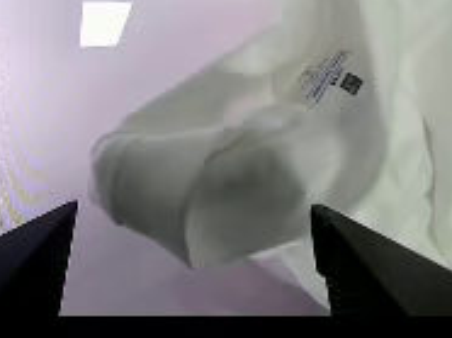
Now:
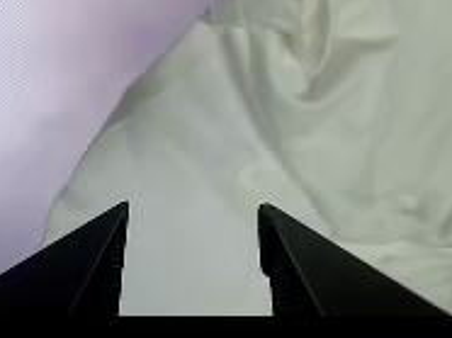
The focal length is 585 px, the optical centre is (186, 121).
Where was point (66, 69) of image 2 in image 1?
out of view
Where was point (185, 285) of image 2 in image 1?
out of view
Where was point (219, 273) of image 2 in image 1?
out of view
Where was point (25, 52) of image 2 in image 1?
out of view
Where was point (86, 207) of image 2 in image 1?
out of view
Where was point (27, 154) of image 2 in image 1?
out of view
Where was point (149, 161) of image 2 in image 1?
out of view
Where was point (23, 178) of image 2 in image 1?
out of view
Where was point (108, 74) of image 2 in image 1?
out of view
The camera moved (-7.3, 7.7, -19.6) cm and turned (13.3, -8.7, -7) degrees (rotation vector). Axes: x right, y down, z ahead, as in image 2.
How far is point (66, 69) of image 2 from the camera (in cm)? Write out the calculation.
Same point in image 1: out of view, so can't triangulate
Depth ≈ 29.1 cm
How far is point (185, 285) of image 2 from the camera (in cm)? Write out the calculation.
Same point in image 1: out of view, so can't triangulate
Depth ≈ 35.7 cm
